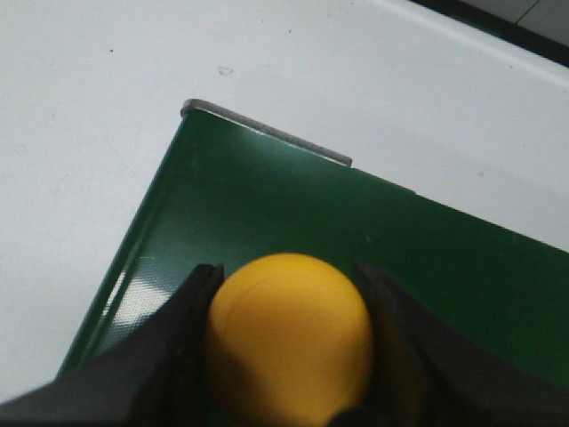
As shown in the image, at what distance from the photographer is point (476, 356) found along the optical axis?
0.248 feet

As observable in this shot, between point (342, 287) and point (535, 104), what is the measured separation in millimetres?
286

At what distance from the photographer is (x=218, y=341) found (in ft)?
0.33

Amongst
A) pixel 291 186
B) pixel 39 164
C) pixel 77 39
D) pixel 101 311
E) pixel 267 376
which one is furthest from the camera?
pixel 77 39

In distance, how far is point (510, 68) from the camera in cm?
32.6

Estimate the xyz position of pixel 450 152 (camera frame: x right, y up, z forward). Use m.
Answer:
(0.110, 0.027, 0.293)

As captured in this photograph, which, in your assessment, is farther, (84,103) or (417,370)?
(84,103)

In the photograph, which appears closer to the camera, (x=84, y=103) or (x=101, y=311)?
(x=101, y=311)

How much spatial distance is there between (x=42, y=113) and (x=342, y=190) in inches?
7.10

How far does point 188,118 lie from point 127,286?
3.00 inches

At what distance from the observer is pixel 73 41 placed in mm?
270

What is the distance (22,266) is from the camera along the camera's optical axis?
226 mm

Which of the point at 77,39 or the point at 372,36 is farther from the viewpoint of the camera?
the point at 372,36

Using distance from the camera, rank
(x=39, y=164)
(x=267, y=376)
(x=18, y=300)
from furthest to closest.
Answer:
(x=39, y=164)
(x=18, y=300)
(x=267, y=376)

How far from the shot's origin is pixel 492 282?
0.19 meters

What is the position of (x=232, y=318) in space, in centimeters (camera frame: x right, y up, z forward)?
(-1.2, -2.8, 10.0)

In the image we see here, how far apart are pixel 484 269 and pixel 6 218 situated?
239 millimetres

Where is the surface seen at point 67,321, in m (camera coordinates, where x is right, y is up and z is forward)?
(-0.110, -0.064, 0.222)

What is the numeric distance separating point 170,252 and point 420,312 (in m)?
0.11

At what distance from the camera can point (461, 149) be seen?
29.5 centimetres

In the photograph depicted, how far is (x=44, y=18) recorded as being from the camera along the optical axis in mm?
271

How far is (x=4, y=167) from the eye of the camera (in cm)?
23.9

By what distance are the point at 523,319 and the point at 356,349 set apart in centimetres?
12.8
